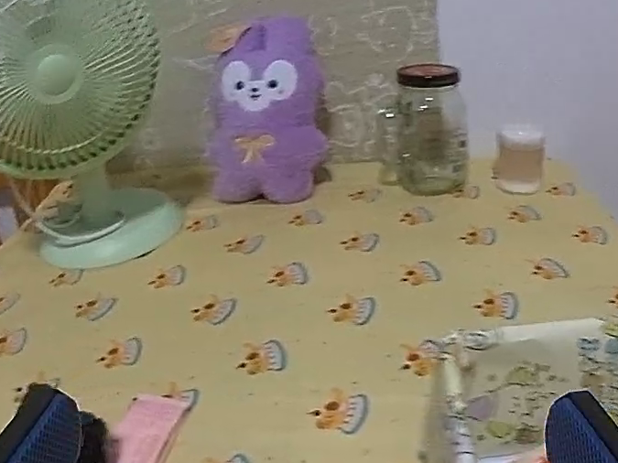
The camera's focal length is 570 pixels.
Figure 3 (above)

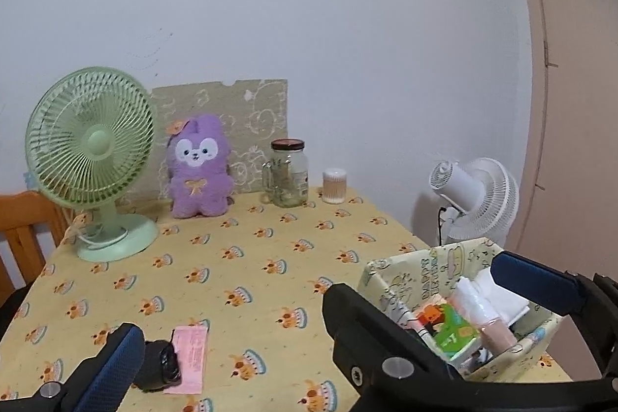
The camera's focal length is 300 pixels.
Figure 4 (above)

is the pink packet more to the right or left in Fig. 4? left
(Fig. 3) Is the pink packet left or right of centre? left
